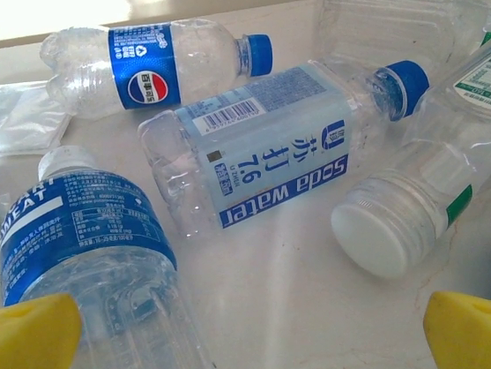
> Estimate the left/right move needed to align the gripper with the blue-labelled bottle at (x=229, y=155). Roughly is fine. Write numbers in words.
Left one centimetre.
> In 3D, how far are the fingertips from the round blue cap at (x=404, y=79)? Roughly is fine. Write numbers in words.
Sixteen centimetres.
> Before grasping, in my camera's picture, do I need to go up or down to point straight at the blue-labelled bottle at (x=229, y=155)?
Up.
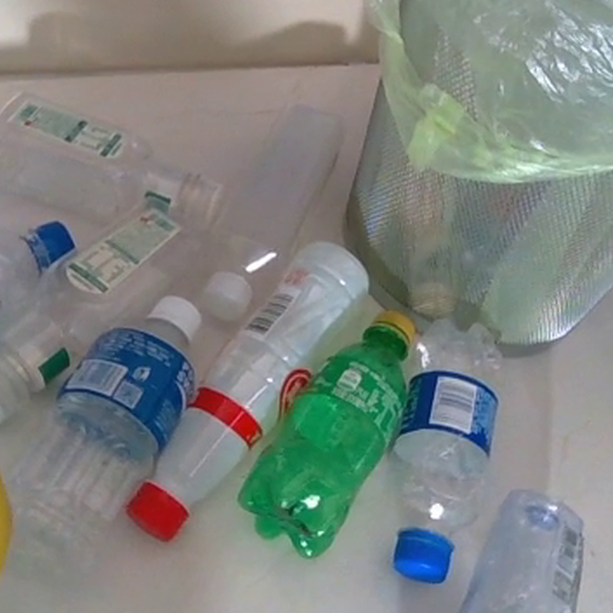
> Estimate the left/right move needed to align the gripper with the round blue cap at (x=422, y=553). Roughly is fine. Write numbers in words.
Right four centimetres.
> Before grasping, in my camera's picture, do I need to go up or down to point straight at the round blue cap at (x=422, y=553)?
Down.
